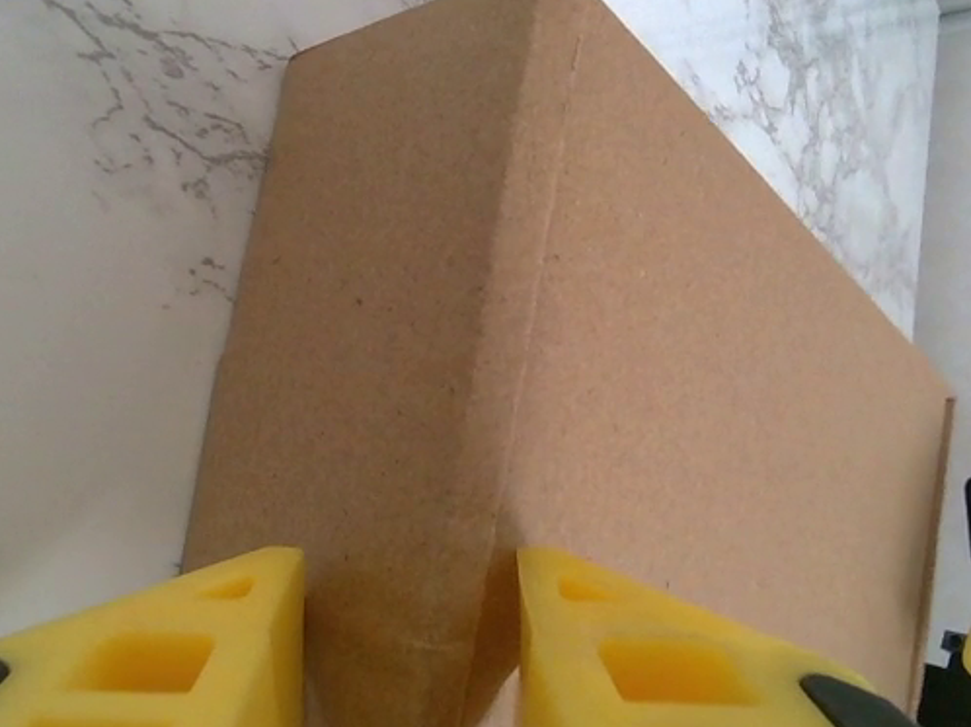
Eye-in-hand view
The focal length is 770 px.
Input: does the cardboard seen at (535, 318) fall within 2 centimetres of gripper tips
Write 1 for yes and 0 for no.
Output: 0
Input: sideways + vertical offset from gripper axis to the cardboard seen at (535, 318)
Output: right by 1.5 centimetres; up by 3.2 centimetres
